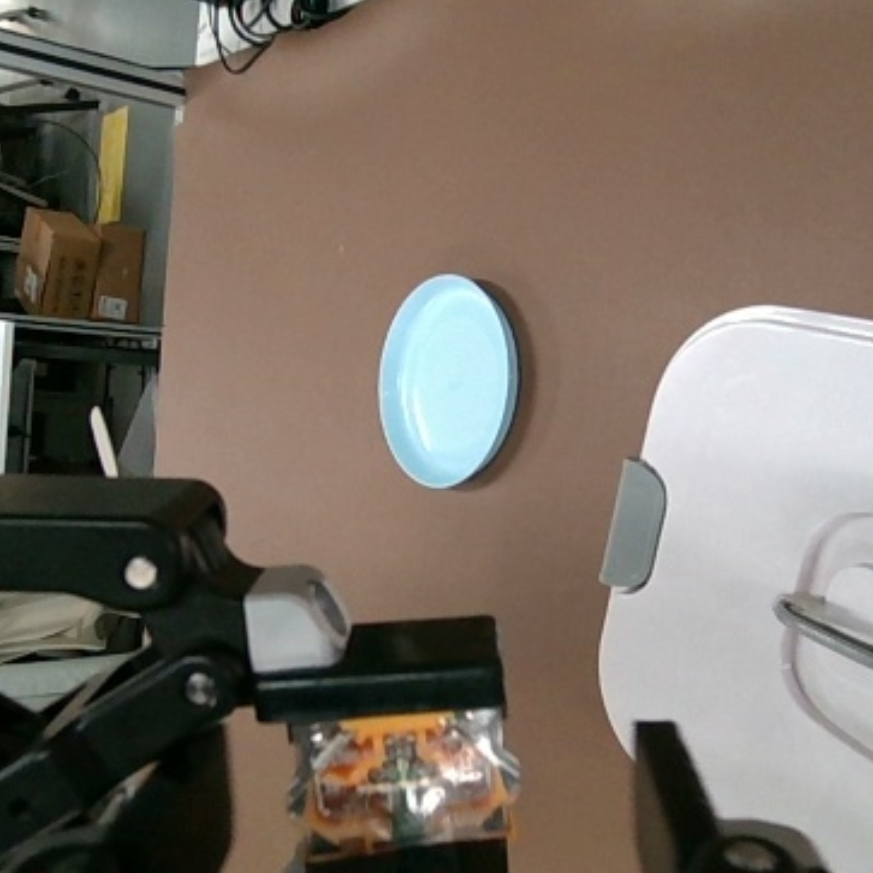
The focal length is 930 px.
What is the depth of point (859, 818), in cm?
37.1
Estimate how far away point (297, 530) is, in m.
1.031
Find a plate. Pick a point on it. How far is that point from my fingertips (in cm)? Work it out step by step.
Where the fingertips would meet: at (427, 756), depth ≈ 16.4 cm
Plate: at (448, 383), depth ≈ 81.4 cm
Forward = object depth - fingertip depth = 81.4 - 16.4 = 65.0 cm
Right of the fingertips ≈ -2.4 cm
Down from the fingertips ≈ -8.9 cm
Straight-line distance = √(forward² + right² + down²) = √(65.0² + (-2.4)² + (-8.9)²) = 65.7 cm
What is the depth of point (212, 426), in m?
1.207
